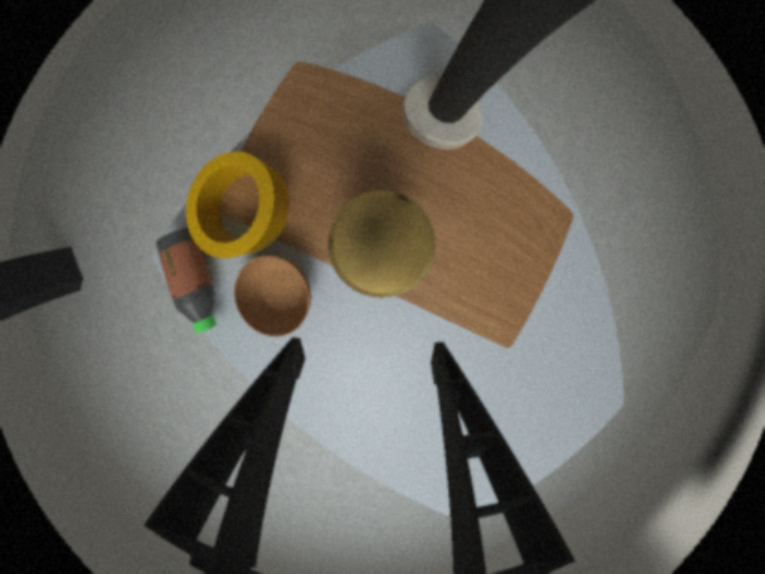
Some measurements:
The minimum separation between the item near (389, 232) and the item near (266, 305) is 4.5 cm.
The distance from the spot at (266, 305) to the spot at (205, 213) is 12.7 cm.
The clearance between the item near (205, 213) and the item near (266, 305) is 0.9 cm.
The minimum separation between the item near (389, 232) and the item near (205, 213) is 6.7 cm.
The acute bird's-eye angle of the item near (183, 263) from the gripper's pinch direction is 73°.
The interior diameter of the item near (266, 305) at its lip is 8.1 cm.
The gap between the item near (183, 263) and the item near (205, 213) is 1.3 cm.
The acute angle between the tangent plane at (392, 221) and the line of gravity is 90°.
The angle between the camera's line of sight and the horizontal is 77°.
